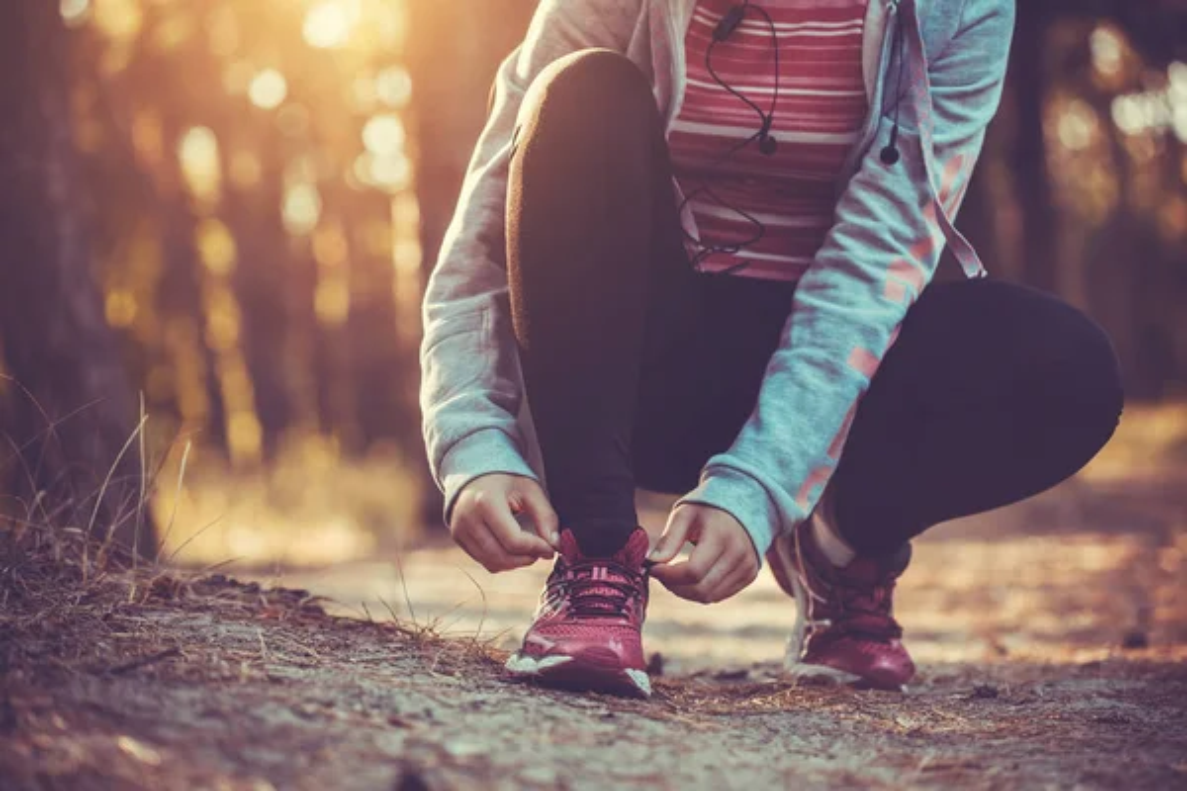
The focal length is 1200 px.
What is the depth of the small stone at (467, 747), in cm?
142.6
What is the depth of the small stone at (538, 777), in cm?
136.4
